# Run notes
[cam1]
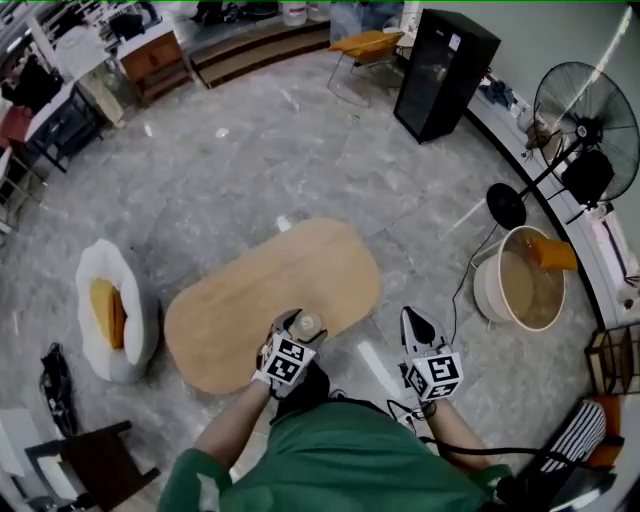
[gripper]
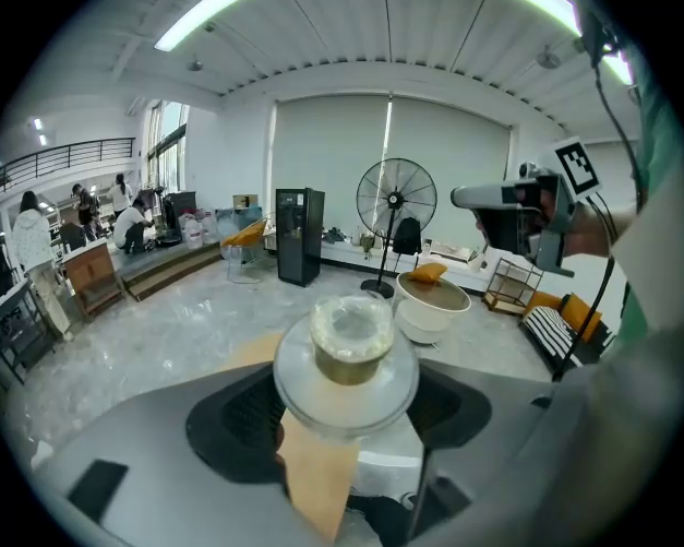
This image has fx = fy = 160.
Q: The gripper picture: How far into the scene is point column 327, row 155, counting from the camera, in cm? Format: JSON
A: {"estimate_cm": 215}
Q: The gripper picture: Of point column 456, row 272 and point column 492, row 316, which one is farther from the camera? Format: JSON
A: {"estimate": "point column 456, row 272"}
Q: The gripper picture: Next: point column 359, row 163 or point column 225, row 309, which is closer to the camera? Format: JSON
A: {"estimate": "point column 225, row 309"}
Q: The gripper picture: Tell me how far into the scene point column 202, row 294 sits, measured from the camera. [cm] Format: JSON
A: {"estimate_cm": 156}
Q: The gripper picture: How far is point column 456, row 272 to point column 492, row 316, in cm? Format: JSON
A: {"estimate_cm": 80}
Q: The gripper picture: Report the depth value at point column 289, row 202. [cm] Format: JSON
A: {"estimate_cm": 158}
